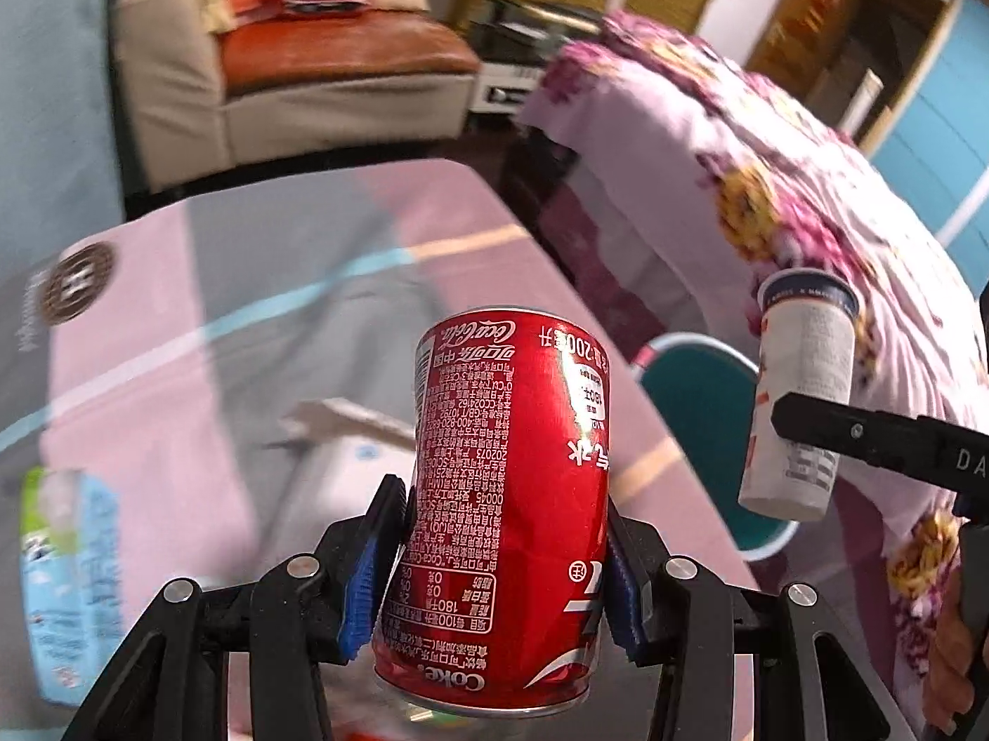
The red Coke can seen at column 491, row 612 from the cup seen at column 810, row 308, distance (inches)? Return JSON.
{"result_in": 7.0}
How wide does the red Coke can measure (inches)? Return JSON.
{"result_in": 1.7}
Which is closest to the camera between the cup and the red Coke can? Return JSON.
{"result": "red Coke can"}
